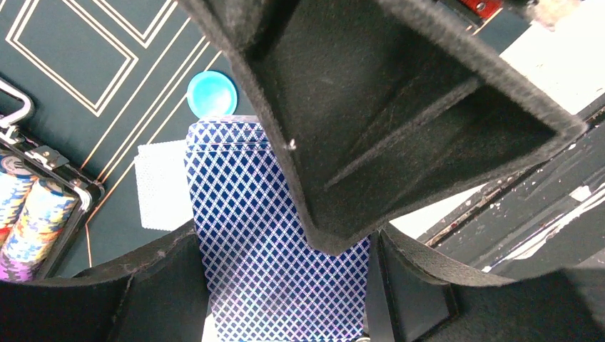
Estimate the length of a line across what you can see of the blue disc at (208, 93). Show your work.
Physical size: about 5.0 cm
Edge pixels: (187, 96), (236, 91)
Size in the image = sqrt((236 - 187)^2 + (96 - 91)^2) = 49 px
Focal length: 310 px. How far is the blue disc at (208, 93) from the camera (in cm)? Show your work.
Depth = focal length * physical size / size in the image = 310 * 5.0 / 49 = 31.6 cm
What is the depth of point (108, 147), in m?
0.33
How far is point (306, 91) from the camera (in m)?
0.07
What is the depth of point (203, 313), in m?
0.12
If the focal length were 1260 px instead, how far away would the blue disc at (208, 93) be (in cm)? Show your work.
Depth = focal length * physical size / size in the image = 1260 * 5.0 / 49 = 128.6 cm
